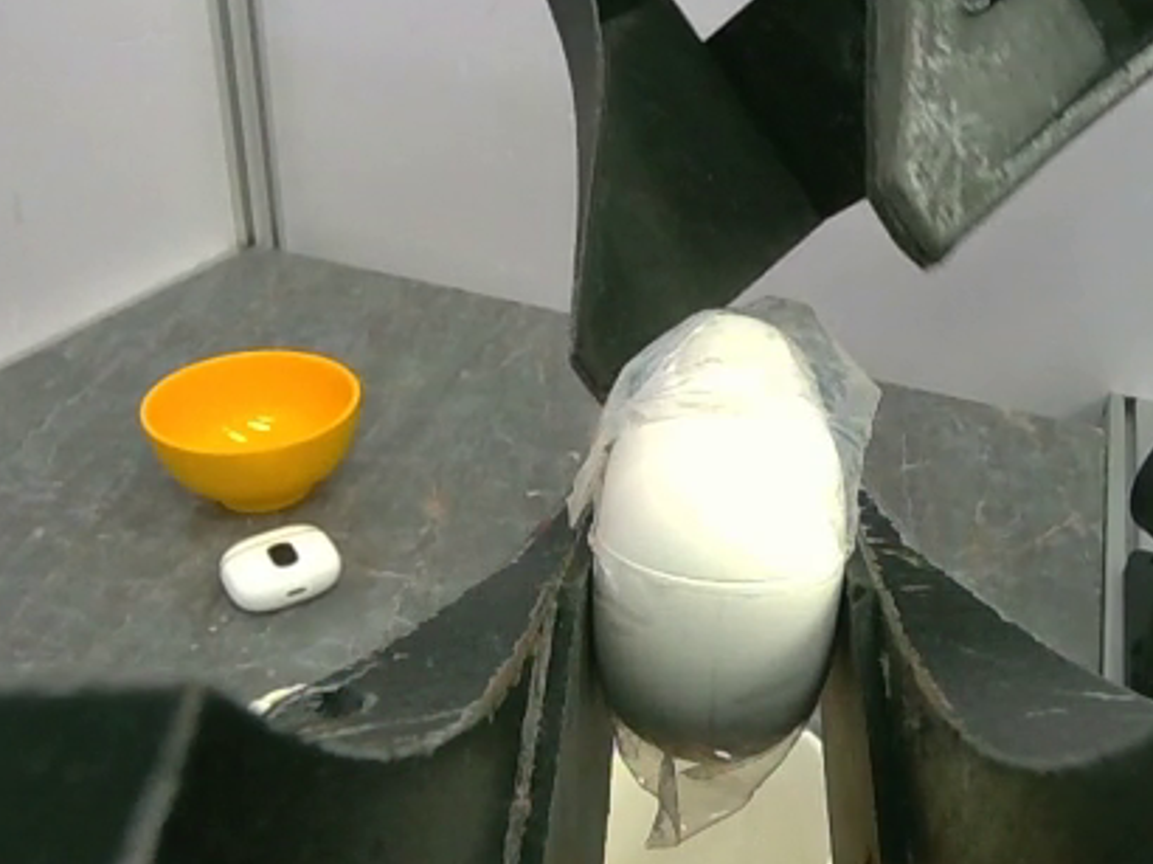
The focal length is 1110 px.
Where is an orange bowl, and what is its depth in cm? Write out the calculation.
Position in the image: (203, 415)
Edge pixels: (144, 430), (352, 430)
Span in pixels = 352 - 144 = 208 px
True span ≈ 10.5 cm
Depth = focal length × true span / span in pixels = 1110 × 10.5 / 208 = 56.0 cm
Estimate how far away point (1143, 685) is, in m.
0.527
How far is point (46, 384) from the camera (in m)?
0.706
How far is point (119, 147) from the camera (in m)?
0.817
